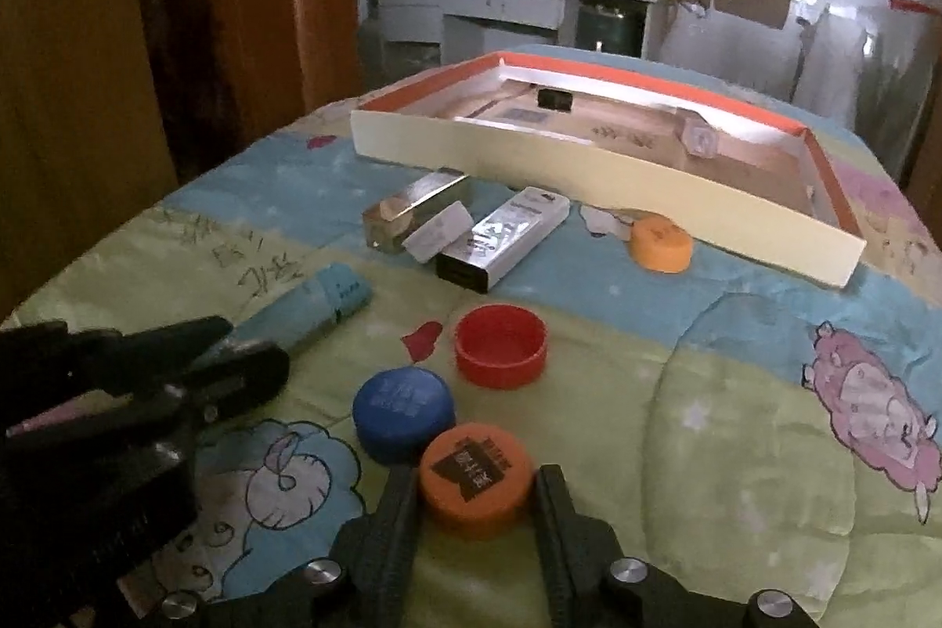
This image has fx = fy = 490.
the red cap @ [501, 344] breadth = 3.1 centimeters
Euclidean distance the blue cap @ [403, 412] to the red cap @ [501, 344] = 4.5 centimeters
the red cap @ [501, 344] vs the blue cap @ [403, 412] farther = The red cap
